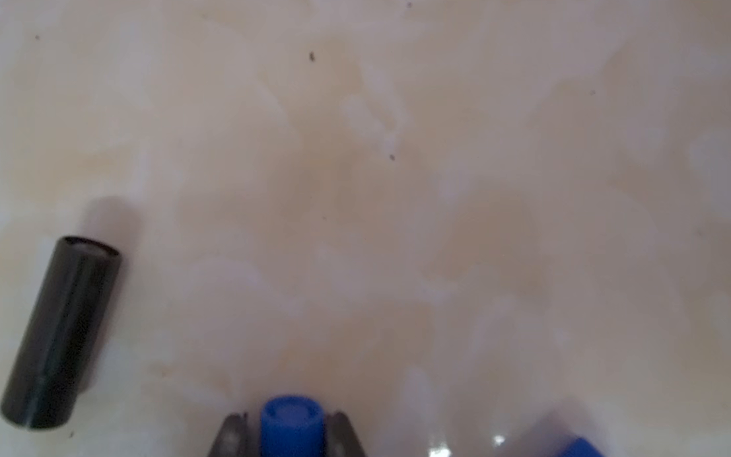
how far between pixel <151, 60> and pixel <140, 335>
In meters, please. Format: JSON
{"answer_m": 0.058}

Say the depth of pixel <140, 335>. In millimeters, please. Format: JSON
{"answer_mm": 94}

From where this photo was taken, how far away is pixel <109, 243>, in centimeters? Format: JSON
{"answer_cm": 9.1}

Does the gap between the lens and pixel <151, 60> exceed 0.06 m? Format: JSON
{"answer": true}

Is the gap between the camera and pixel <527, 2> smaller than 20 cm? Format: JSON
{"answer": true}

